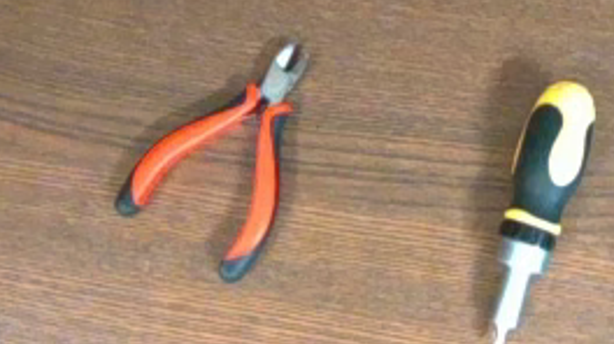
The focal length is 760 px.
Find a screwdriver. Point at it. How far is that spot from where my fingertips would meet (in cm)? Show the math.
Where the fingertips would meet: pixel (346, 333), depth ≈ 9.5 cm
Screwdriver: pixel (552, 154), depth ≈ 32.3 cm
Forward = object depth − fingertip depth = 32.3 − 9.5 = 22.8 cm
Right of the fingertips ≈ 8.6 cm
Down from the fingertips ≈ 0.4 cm
Distance = √(forward² + right² + down²) = √(22.8² + 8.6² + 0.4²) = 24.4 cm
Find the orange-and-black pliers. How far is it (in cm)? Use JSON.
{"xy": [263, 98], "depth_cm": 35.0}
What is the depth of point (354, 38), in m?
0.368
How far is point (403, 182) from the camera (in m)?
0.348
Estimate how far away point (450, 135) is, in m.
0.355
